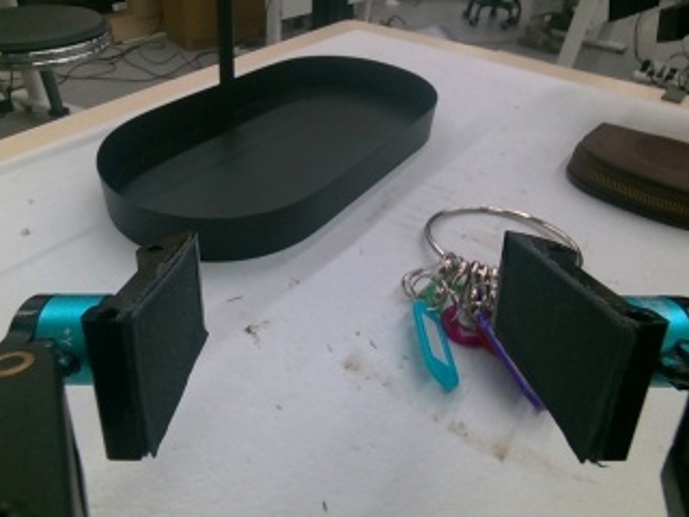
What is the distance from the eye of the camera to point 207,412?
187mm

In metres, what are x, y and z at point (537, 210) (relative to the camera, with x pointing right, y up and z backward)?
(0.129, 0.033, -0.326)

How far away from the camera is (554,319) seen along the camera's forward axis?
9.1cm

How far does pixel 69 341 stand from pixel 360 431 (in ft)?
0.45

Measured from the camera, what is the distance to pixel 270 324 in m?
0.23

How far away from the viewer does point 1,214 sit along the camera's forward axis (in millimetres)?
271

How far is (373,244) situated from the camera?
0.922ft

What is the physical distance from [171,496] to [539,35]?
3255 mm

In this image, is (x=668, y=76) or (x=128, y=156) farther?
(x=668, y=76)

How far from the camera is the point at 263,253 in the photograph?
262 mm

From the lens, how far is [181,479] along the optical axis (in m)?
0.17

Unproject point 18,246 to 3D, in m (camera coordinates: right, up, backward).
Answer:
(-0.186, 0.007, -0.250)

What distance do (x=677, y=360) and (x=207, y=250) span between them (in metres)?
0.21

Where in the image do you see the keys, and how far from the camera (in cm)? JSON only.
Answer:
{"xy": [459, 291], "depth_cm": 23.6}

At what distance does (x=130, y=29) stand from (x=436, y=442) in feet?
9.26

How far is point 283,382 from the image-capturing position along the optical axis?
20.2 cm

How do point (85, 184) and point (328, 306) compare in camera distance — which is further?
point (85, 184)

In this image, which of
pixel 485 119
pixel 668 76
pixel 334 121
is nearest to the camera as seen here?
pixel 334 121
